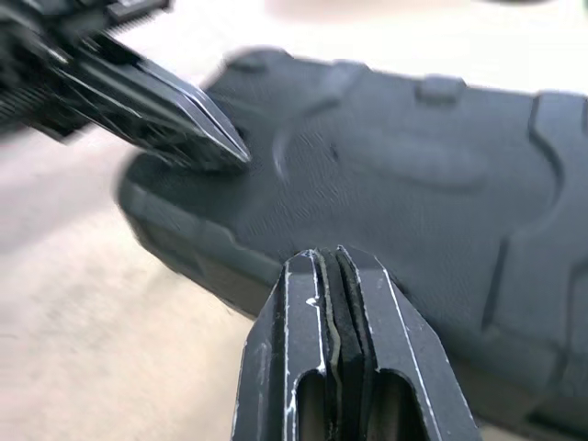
(1) how far away is point (391,222) from the camera in this shot
A. 9.7 inches B. 4.7 inches
Solution: B
(2) Say whether point (199,126) sits closer to the lens than point (568,367) does.
A. Yes B. No
Solution: B
(3) How much farther from the camera is point (151,234) than point (251,363)?
A. 3.8 inches B. 6.3 inches C. 10.3 inches D. 2.3 inches
Solution: A
(4) I'd like the distance from the camera to point (68,107).
A. 3.5 inches B. 5.5 inches C. 8.6 inches D. 13.4 inches
Solution: B
(5) Give the 3D distance separating point (274,67) and point (251,363).
A. 3.5 inches B. 11.8 inches C. 6.4 inches D. 21.9 inches
Solution: C
(6) Depth reading at point (274,67)?
A. 7.3 inches B. 4.5 inches C. 2.7 inches
Solution: A
